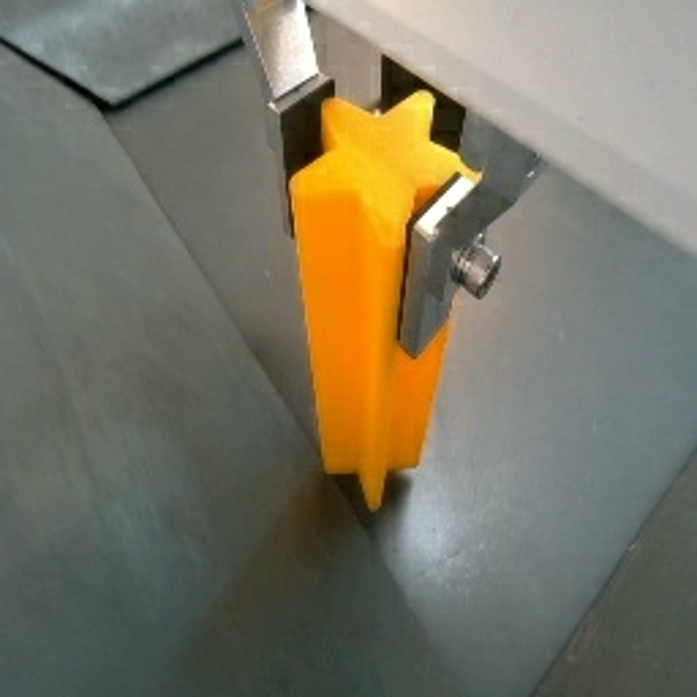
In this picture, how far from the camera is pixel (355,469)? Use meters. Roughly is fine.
0.22 m.

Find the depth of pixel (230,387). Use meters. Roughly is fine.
0.24 m.

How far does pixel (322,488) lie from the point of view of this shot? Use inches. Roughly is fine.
9 in.

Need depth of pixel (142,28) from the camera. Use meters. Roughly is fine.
0.44 m.

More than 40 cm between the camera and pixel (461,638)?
No.

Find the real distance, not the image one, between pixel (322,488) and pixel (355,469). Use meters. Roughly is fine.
0.02 m.

